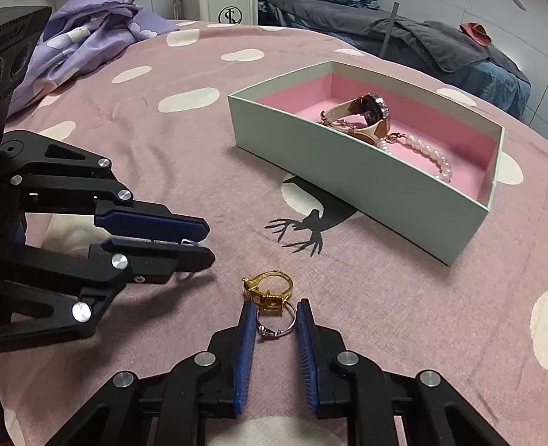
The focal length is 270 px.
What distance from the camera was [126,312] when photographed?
125mm

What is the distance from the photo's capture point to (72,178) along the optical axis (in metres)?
0.106

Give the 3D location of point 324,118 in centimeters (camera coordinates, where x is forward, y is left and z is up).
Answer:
(22.7, -4.5, 9.3)

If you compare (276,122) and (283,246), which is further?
(276,122)

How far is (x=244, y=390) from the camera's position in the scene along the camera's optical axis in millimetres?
74

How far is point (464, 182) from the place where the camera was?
0.624 feet

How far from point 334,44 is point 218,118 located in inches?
14.18

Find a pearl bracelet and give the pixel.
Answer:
(433, 157)

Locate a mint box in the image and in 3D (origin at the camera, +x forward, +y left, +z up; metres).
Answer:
(345, 179), at (0.168, -0.045, 0.028)

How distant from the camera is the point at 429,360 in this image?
0.336 ft

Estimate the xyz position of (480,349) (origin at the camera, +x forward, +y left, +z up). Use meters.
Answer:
(0.100, -0.109, -0.064)

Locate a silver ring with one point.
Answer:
(274, 323)

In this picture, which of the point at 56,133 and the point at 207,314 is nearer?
the point at 207,314

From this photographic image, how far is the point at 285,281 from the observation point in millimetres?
140

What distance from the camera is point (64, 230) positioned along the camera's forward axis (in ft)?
0.506

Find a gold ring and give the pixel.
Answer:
(267, 290)

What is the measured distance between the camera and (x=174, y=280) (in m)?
0.141

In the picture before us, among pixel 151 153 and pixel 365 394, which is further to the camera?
pixel 151 153

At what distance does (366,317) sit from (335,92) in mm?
263

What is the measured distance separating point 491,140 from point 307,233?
20.2 cm

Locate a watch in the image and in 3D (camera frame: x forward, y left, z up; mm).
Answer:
[371,113], at (225, -89, 102)

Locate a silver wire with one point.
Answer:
(189, 242)

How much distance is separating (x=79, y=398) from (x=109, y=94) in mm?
395
